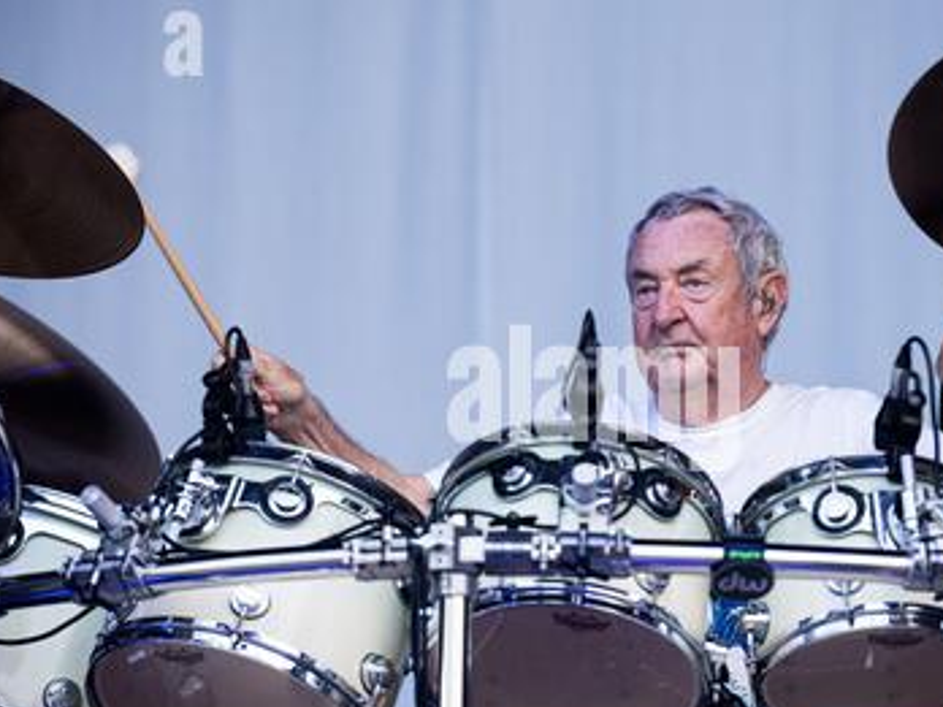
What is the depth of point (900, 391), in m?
5.117
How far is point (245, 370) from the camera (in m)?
5.430
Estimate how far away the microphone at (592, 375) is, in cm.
493.0
